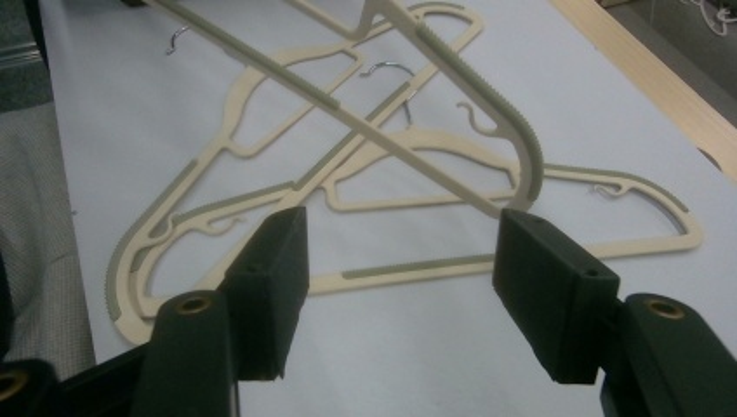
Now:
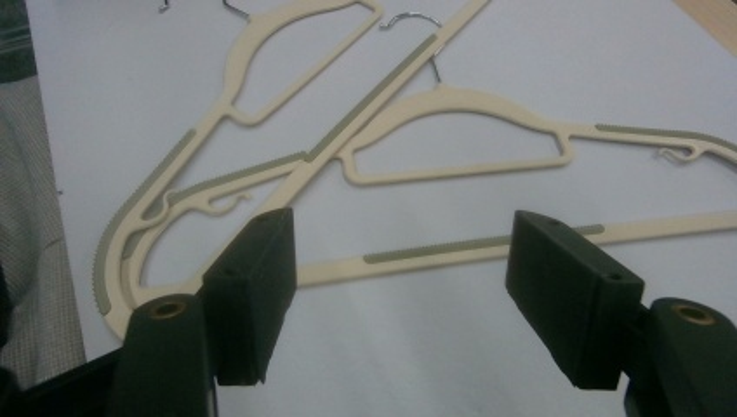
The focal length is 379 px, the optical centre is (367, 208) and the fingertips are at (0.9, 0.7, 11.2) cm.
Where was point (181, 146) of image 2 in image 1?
[184, 174]
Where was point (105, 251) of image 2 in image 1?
[117, 262]
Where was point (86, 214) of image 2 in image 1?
[96, 232]
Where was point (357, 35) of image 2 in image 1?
[341, 80]
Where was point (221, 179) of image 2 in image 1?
[219, 204]
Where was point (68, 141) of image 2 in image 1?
[82, 167]
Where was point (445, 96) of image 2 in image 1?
[416, 135]
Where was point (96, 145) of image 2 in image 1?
[107, 171]
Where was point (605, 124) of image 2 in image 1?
[550, 163]
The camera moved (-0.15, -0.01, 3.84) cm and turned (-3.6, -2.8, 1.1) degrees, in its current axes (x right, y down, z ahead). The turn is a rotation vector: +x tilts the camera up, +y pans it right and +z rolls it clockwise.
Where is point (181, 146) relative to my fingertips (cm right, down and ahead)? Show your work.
Match in image 1: (184, 174)
Lens distortion: small
Corrected for the turn = (184, 174) rotated by (3.6, 2.8, -1.1) degrees = (204, 154)
Shift in x = 204 - 181 = 23 px
Pixels from centre = 204 - 367 = -163 px
Depth = (focal length · move right - pixels from centre · move ahead) / shift = (379 · (-0.15) - (-163) · 3.84) / 23 = (-56.85 - (-625.92)) / 23 = 569.07 / 23 = 24.7 cm
Right of the camera ≈ -12.3 cm
Down from the camera ≈ -4.1 cm
From the fingertips = (right, down, depth) - fingertips = (-12.3, -4.1, 24.7) - (0.9, 0.7, 11.2) = (-13.2, -4.8, 13.5) cm
Between the fingers? no
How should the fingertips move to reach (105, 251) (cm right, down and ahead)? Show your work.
Match in image 1: (117, 262)
Lens distortion: small
Corrected for the turn = (117, 262) rotated by (3.6, 2.8, -1.1) degrees = (145, 241)
Shift in x = 145 - 105 = 40 px
Pixels from centre = 145 - 367 = -222 px
Depth = (focal length · move right - pixels from centre · move ahead) / shift = (379 · (-0.15) - (-222) · 3.84) / 40 = (-56.85 - (-852.48)) / 40 = 795.63 / 40 = 19.9 cm
Right of the camera = (x - centre x) · depth / focal length = (105 - 367) · 19.9 / 379 = -13.8 cm
Down from the camera = (y - centre y) · depth / focal length = (251 - 208) · 19.9 / 379 = 2.3 cm
From the fingertips = (right, down, depth) - fingertips = (-13.8, 2.3, 19.9) - (0.9, 0.7, 11.2) = (-14.7, 1.6, 8.7) cm
Between the fingers? no
